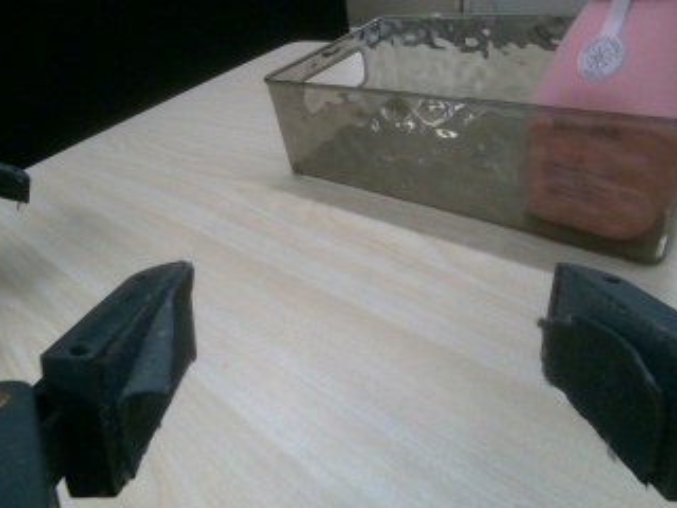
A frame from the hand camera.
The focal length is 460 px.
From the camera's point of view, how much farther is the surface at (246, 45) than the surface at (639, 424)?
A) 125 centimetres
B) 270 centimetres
A
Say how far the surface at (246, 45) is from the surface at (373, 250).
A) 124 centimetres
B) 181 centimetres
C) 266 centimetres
A
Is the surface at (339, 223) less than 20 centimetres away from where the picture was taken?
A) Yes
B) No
B
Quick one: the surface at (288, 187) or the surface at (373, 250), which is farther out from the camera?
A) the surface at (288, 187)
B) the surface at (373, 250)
A
